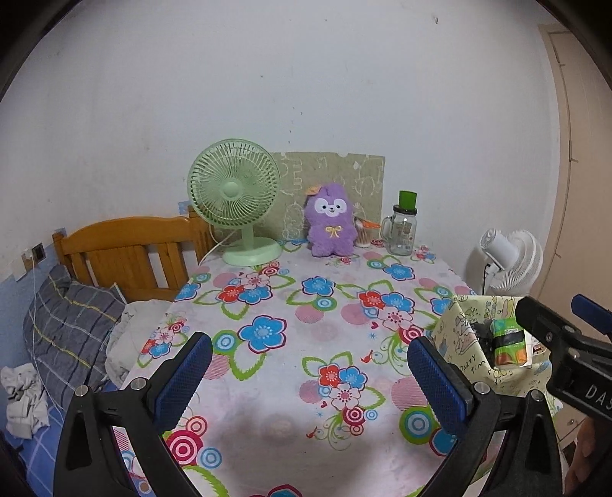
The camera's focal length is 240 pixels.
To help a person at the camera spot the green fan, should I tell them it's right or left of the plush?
Left.

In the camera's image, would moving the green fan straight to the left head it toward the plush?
No.

